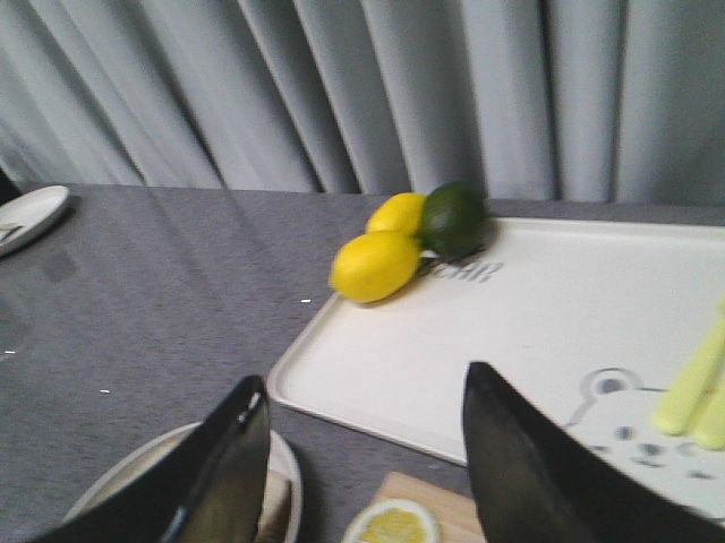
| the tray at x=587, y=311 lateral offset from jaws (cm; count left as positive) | -18.0 |
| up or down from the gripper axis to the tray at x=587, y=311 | down |
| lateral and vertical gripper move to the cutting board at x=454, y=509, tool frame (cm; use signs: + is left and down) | [-5.5, 19.6] |
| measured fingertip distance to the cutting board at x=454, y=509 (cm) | 26.7 |
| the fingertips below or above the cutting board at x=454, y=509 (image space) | above |
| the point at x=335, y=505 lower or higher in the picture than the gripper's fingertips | lower |
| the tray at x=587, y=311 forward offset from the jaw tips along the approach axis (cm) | 31.5 |
